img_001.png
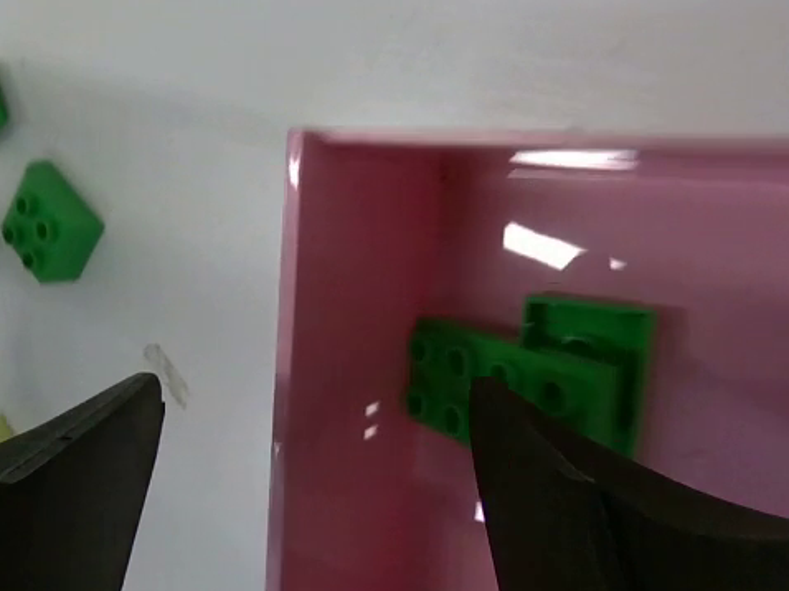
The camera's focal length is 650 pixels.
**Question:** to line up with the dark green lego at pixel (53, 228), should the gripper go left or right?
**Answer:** left

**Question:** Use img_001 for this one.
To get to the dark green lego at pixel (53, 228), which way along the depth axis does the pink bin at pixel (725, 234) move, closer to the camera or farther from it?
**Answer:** farther

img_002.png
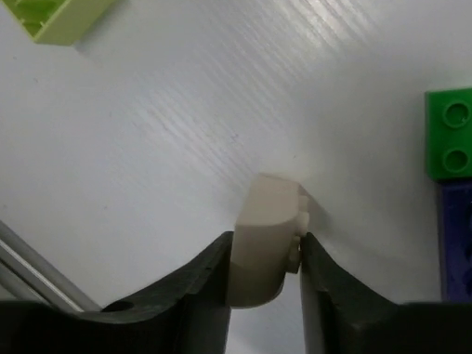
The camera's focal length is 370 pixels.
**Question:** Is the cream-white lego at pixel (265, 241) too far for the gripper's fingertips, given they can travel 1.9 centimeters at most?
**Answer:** Yes

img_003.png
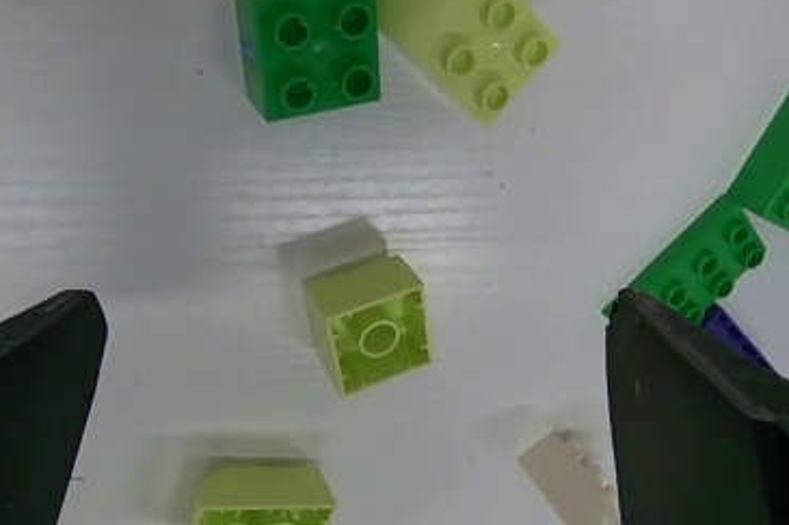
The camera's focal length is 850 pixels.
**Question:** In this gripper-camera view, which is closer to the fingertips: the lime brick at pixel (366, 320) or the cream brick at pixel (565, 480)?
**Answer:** lime brick

